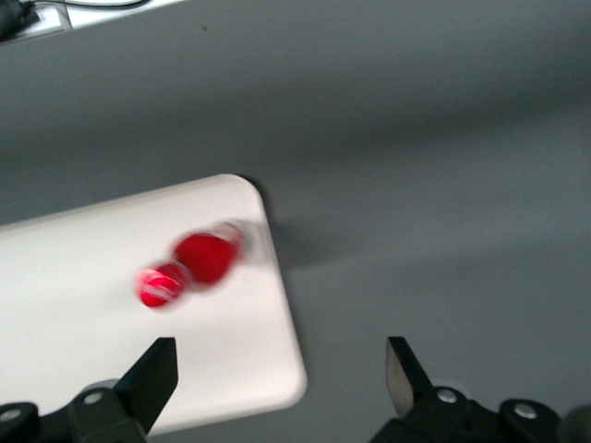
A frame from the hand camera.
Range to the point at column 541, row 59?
approximately 37.1 centimeters
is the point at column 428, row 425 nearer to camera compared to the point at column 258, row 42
yep
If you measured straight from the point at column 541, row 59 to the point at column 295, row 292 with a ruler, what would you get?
approximately 36.1 centimeters
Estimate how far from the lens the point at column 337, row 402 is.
approximately 40.9 centimeters
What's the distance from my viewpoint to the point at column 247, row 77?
approximately 37.7 centimeters
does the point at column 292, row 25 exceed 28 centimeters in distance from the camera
yep
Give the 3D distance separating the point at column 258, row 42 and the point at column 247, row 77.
approximately 3.8 centimeters
